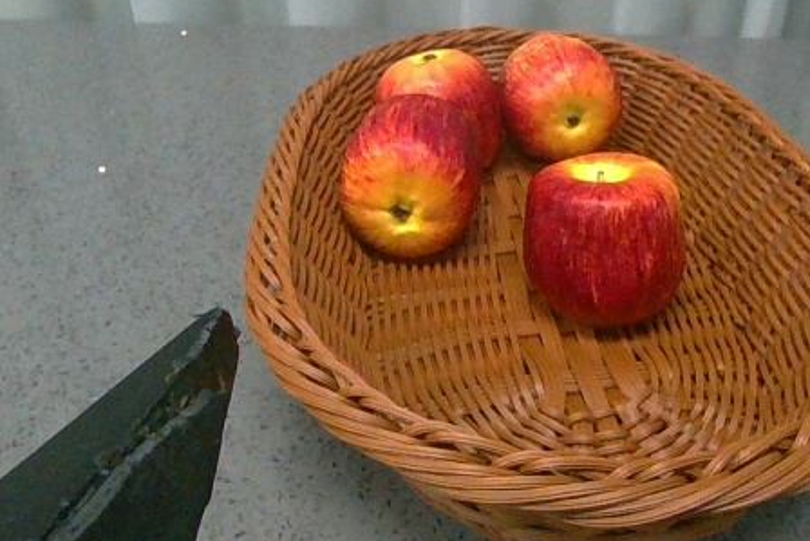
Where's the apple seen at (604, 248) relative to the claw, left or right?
right
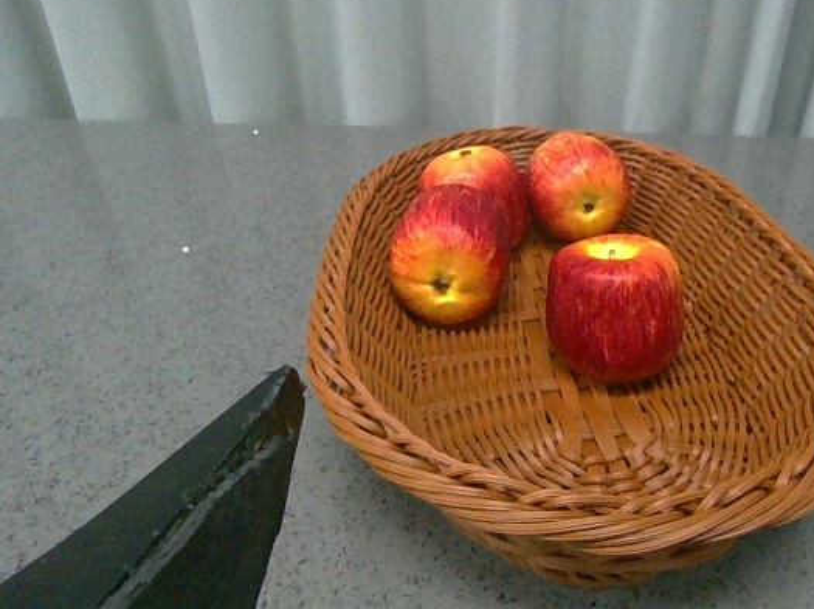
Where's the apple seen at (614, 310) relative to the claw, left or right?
right
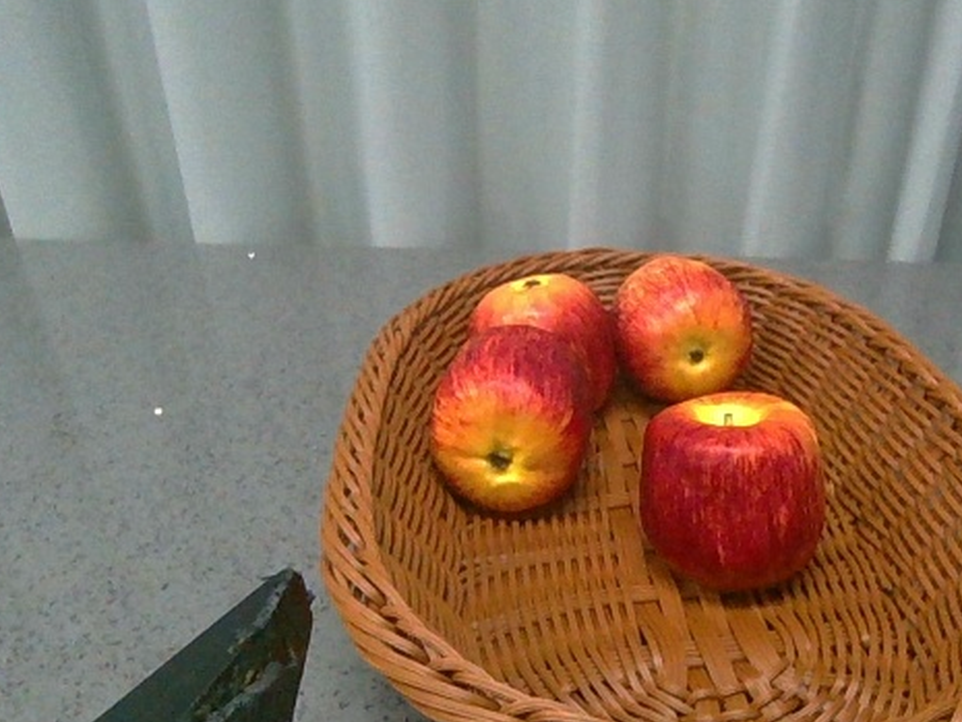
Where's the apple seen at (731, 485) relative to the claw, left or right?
right
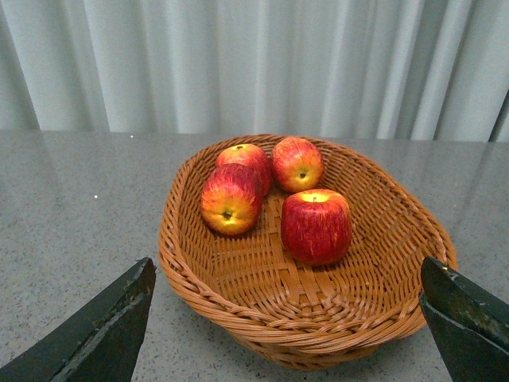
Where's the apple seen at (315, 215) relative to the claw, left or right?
right
